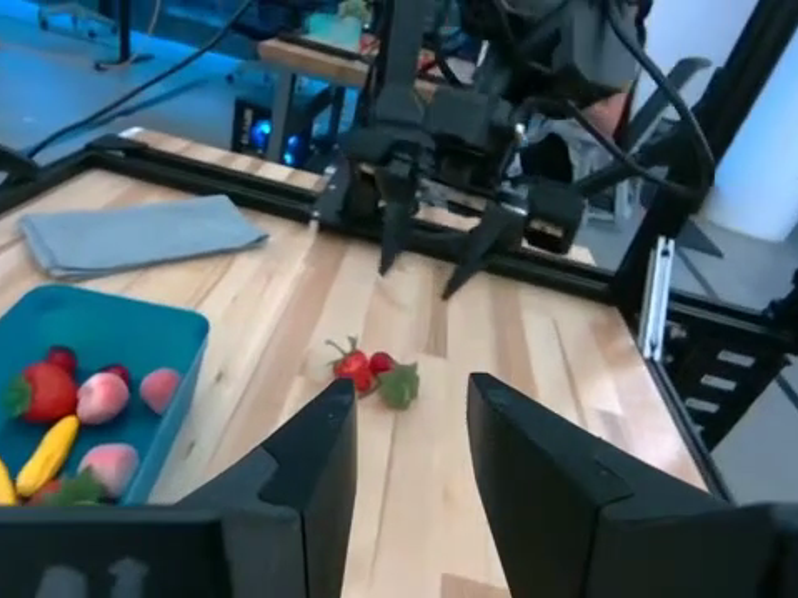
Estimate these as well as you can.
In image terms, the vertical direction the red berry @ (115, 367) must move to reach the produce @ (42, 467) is down.
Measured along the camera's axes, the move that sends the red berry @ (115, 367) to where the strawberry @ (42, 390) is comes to 3cm left, 1cm down and 5cm back.
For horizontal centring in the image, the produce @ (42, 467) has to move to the right.
